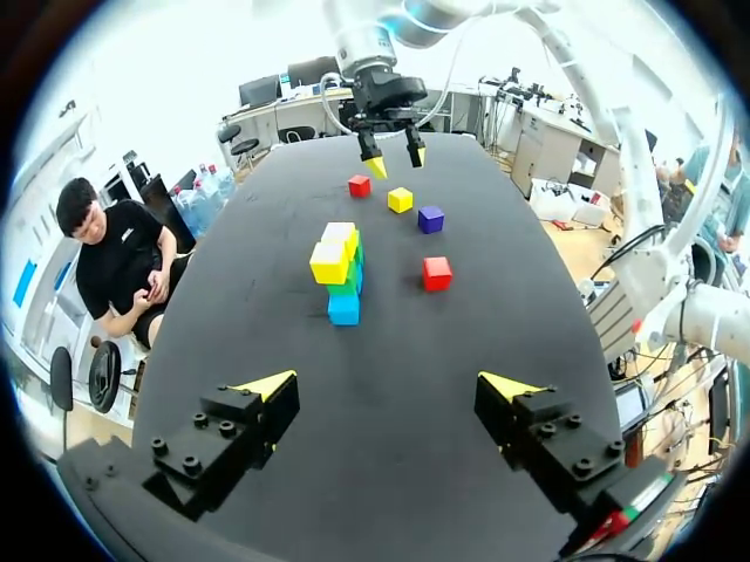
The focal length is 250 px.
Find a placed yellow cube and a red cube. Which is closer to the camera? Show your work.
Placed yellow cube: at (345, 233), depth: about 25.0 cm
Red cube: at (436, 268), depth: about 29.5 cm
Compare the depths: 25.0 < 29.5
Answer: placed yellow cube
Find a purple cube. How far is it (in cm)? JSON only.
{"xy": [430, 216], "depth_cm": 36.0}
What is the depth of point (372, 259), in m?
0.350
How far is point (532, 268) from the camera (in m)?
0.331
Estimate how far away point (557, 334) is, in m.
0.262
